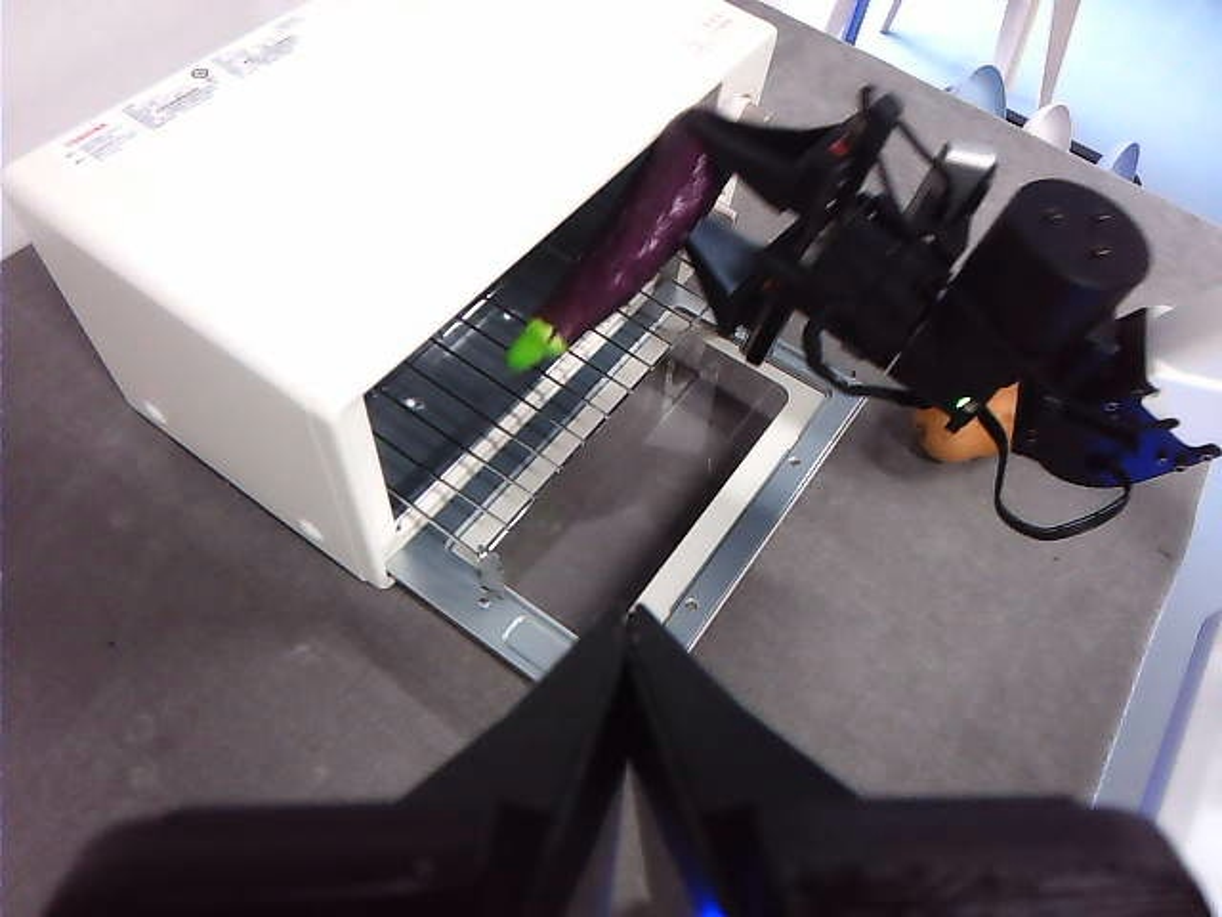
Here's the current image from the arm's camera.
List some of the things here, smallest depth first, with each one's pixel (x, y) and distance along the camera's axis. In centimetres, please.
white toaster oven: [310, 255]; 37.2 cm
orange toy: [940, 444]; 57.8 cm

